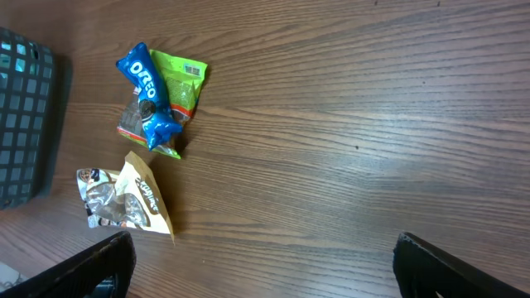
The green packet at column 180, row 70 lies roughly 405 millimetres from the fingertips.
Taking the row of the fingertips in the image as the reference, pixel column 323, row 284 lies below it.
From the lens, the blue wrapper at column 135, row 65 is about 407 millimetres away.
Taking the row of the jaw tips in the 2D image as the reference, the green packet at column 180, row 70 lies above it.
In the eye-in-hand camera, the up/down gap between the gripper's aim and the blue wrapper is 16 millimetres up.
